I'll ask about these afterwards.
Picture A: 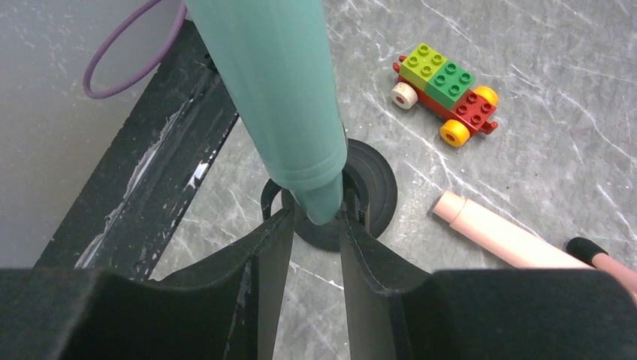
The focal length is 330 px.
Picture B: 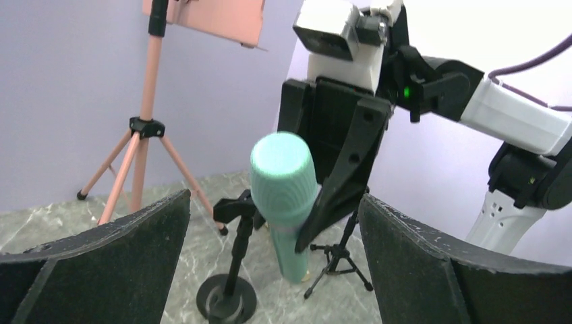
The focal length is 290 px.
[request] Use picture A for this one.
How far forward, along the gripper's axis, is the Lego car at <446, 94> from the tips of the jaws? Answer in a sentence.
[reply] Ignoring sideways offset, the Lego car at <446, 94> is ahead of the fingertips along the tool axis by 172 millimetres.
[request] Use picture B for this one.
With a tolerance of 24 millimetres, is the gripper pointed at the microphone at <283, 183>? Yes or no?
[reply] Yes
